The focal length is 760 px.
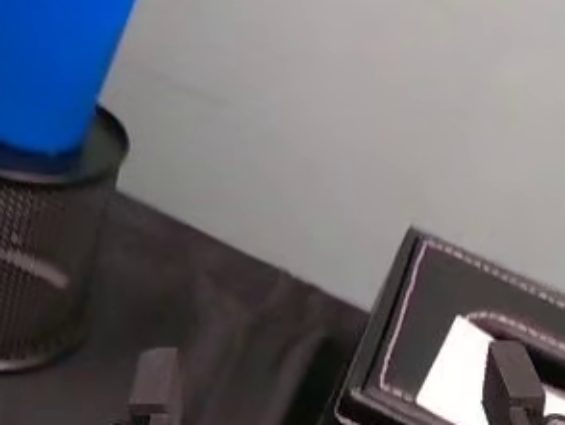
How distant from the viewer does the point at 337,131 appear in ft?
2.422

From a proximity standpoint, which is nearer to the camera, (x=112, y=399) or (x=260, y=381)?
(x=112, y=399)

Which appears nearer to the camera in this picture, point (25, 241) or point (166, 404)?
point (166, 404)

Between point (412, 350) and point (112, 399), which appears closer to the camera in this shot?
point (412, 350)

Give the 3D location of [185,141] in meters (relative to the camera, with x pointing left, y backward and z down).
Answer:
(0.102, -0.793, -0.075)

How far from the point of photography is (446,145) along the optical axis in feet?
2.334

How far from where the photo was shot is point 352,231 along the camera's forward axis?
30.66 inches

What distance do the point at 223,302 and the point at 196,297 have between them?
0.015 m

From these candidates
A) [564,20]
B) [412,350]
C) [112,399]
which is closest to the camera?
[412,350]

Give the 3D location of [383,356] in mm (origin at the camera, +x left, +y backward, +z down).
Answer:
(-34, -260, 48)

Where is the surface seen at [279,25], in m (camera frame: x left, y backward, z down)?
(0.003, -0.710, -0.178)

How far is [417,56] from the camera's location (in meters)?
0.684

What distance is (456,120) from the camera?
2.289ft

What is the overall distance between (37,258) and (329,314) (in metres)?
0.186

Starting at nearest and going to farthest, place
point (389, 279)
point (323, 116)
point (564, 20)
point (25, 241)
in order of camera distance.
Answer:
point (25, 241)
point (389, 279)
point (564, 20)
point (323, 116)

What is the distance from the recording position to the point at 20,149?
29.5 centimetres

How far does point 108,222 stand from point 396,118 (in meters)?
0.357

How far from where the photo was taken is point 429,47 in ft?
2.220

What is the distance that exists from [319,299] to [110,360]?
0.448ft

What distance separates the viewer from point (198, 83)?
0.760 meters

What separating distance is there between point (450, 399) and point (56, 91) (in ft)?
0.579

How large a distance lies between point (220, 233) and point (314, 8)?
269 mm

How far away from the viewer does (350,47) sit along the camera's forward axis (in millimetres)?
698
